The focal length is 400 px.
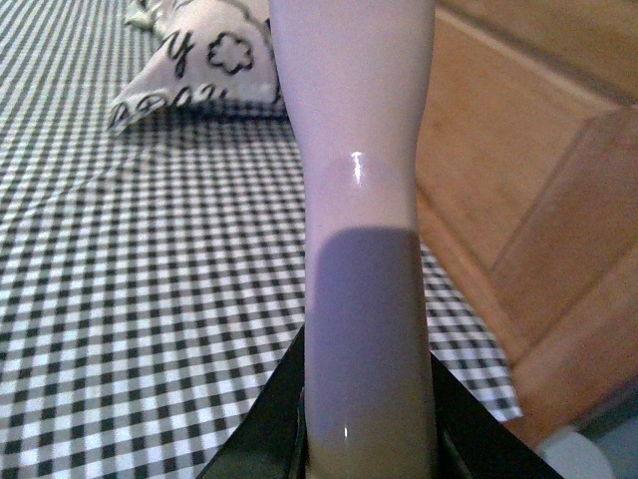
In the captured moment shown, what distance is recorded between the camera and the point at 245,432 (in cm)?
6.5

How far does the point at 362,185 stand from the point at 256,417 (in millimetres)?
47

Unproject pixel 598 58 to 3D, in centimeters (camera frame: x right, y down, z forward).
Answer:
(22.1, -14.7, 31.1)

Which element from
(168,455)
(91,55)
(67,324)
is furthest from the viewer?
(91,55)

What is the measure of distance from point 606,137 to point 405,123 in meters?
0.310

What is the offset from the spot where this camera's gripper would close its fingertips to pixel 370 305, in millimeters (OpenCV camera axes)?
(1, -11, -29)

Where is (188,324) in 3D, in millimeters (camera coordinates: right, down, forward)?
(-122, 76, 372)

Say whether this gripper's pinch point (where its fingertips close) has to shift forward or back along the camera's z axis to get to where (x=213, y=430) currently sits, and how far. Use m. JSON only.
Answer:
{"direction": "forward", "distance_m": 0.205}

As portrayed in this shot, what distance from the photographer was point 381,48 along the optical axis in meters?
0.087

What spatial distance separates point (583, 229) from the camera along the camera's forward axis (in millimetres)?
334

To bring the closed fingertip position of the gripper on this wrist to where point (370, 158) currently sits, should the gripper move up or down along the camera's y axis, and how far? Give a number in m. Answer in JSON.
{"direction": "up", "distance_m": 0.040}

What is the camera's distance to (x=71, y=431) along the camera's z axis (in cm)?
29.1

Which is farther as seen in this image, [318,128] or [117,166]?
[117,166]

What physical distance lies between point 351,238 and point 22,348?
1.227 feet

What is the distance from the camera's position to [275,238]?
474 millimetres

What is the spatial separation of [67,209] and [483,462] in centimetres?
51.2

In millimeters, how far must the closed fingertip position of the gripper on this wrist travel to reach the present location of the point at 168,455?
258

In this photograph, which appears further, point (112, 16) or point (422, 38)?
point (112, 16)

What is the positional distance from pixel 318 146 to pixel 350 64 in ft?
0.064

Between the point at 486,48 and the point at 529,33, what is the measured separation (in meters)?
0.057

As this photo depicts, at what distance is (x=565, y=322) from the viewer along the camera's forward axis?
0.354 m

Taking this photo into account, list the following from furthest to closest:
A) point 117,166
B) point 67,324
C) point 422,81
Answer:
point 117,166
point 67,324
point 422,81

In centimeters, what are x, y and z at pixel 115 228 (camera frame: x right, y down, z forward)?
(-23.1, -1.8, 44.7)

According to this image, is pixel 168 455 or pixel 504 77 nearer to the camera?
pixel 168 455

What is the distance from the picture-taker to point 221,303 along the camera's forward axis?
15.52 inches

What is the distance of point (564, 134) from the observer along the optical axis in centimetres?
34.6

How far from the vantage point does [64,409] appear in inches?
11.86
